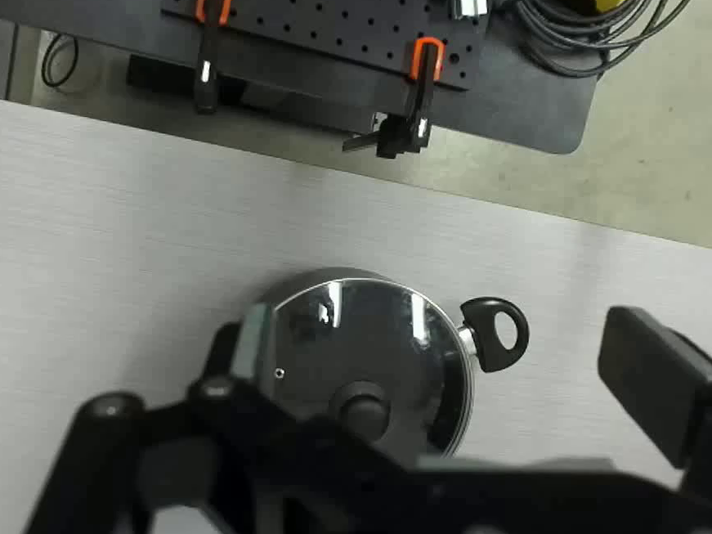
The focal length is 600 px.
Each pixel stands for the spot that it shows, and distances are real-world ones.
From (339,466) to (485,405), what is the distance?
691 millimetres

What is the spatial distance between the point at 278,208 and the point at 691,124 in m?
1.56

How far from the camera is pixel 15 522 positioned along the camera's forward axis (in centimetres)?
65.0

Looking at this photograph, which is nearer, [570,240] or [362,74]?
[362,74]

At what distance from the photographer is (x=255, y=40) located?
1.873ft

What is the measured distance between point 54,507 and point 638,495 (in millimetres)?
87

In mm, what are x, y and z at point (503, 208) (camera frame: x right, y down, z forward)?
(172, -68, 709)

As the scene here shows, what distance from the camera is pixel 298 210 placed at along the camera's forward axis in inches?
25.95

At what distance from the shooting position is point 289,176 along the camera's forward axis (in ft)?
2.14

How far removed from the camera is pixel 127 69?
1.43 m

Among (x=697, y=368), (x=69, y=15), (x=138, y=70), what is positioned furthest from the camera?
(x=138, y=70)

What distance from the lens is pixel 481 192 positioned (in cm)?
165.9

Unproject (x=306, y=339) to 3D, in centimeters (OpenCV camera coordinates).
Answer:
(-5.1, 7.3, 60.1)

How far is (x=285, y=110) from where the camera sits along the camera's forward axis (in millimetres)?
1492

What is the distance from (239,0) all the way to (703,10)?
1.64 m

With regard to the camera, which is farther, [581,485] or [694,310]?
[694,310]

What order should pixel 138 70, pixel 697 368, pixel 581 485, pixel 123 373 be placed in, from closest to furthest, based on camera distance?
1. pixel 581 485
2. pixel 697 368
3. pixel 123 373
4. pixel 138 70

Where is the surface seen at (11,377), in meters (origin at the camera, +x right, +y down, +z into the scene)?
(-0.368, 0.118, 0.623)

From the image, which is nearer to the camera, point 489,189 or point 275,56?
point 275,56

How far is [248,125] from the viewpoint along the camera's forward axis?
1510 millimetres

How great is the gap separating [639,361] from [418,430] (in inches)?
20.25

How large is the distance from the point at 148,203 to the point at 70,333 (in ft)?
0.53

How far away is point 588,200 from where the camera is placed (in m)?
1.73
